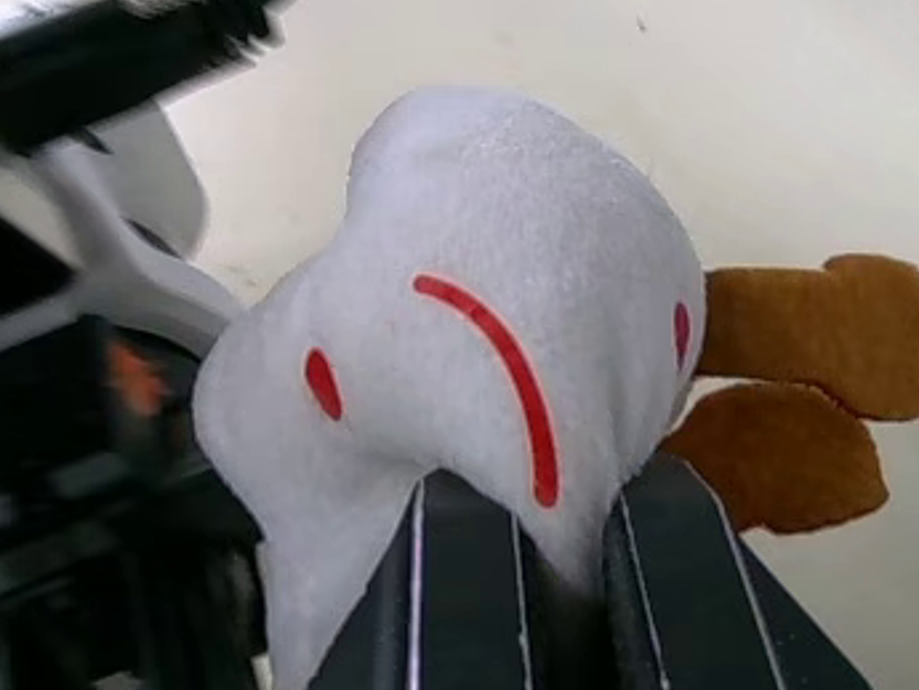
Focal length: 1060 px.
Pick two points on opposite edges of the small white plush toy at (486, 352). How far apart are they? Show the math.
Actual size ≈ 6.4 cm
Edge pixels: (273, 655), (622, 161)
Size in the image = √((622 - 273)² + (655 - 161)²) = 605 px
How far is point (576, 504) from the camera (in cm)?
7.8
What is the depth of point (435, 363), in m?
0.088
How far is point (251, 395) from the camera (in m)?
0.116
